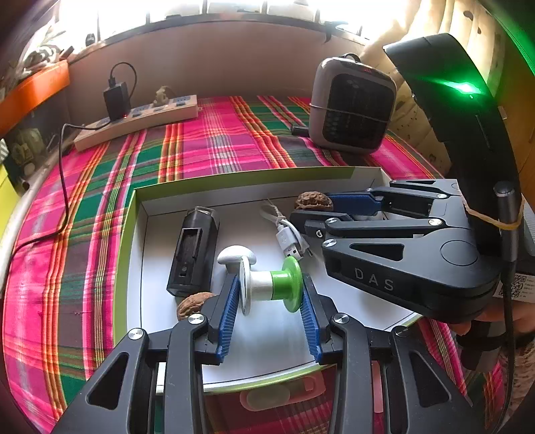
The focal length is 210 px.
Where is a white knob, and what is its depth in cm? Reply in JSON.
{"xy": [231, 255], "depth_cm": 12.9}
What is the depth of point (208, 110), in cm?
33.4
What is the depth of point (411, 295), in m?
0.06
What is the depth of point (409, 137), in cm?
54.3
